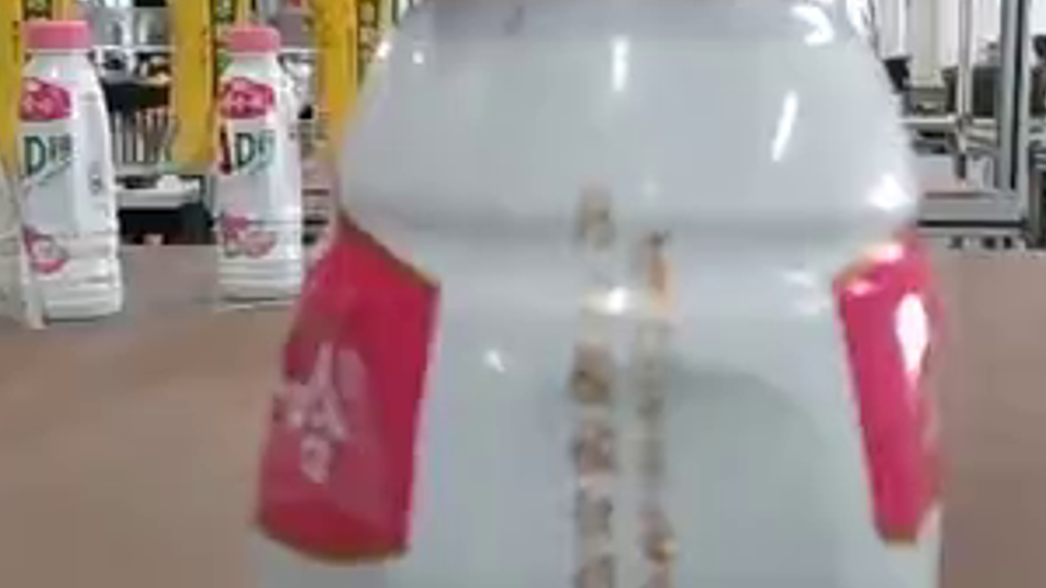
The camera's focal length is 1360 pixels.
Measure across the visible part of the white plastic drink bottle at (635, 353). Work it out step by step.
True size ≈ 4.8 cm
Opposite edges: (288, 353), (932, 353)
Apparent size = 932 - 288 = 644 px
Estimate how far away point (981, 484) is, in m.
0.580
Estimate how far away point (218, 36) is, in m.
1.020
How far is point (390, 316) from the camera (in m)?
0.094
